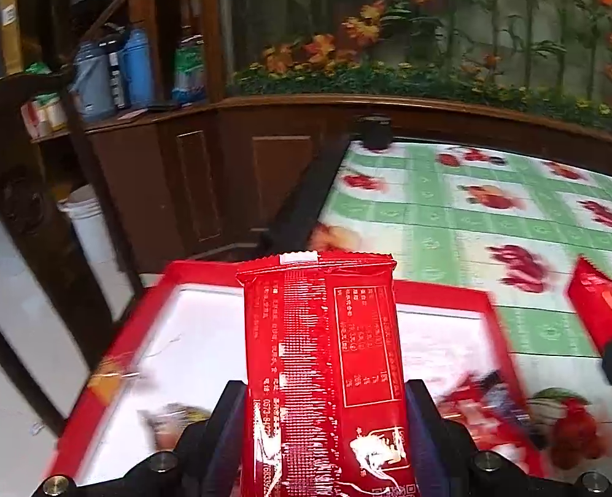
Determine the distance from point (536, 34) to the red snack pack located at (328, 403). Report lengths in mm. About 1581 millimetres apart.
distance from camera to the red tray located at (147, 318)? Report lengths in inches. Roughly 10.1 inches.
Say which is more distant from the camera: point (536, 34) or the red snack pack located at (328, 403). Point (536, 34), by depth.
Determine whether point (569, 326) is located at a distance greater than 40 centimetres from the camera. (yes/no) no
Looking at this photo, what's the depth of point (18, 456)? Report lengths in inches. Looks like 33.7 inches.
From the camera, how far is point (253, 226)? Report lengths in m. It's roughly 1.646 metres from the lens.
